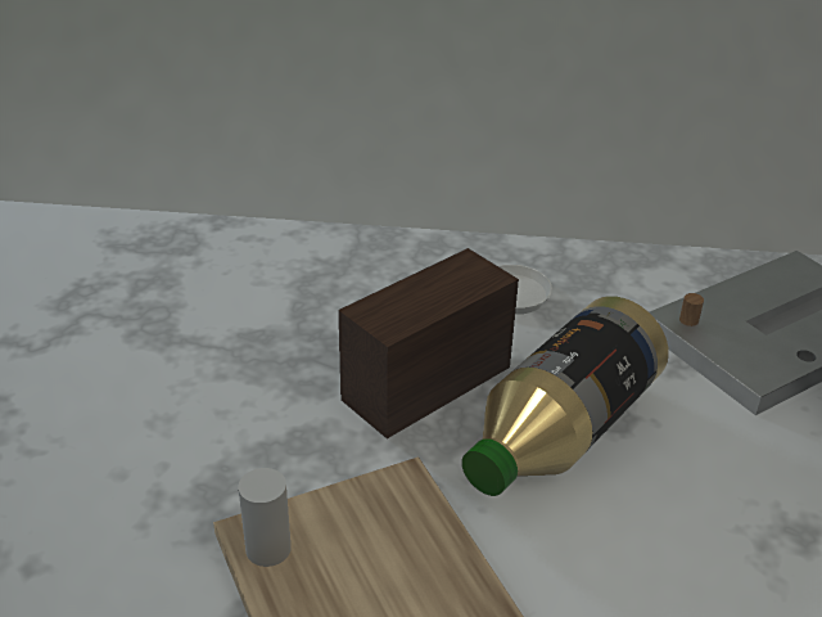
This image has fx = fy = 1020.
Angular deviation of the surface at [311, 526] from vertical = 90 degrees
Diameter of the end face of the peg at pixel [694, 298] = 1.4 cm
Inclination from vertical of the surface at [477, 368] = 0 degrees
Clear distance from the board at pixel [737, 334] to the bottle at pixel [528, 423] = 4.3 cm
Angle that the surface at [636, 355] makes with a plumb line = 40 degrees
